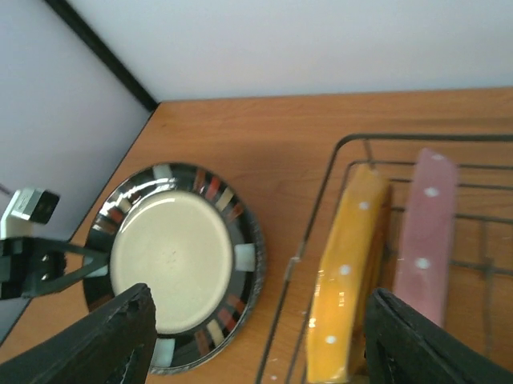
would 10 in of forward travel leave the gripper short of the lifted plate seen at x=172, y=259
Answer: No.
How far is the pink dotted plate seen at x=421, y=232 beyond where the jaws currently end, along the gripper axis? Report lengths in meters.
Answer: 0.086
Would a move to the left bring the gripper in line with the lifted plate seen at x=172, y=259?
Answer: Yes.
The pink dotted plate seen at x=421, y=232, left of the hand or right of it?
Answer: right
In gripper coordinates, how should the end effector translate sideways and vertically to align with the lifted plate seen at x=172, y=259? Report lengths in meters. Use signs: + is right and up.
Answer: [-0.102, -0.169]
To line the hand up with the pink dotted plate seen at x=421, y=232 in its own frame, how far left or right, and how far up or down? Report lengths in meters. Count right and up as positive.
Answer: [0.096, -0.036]
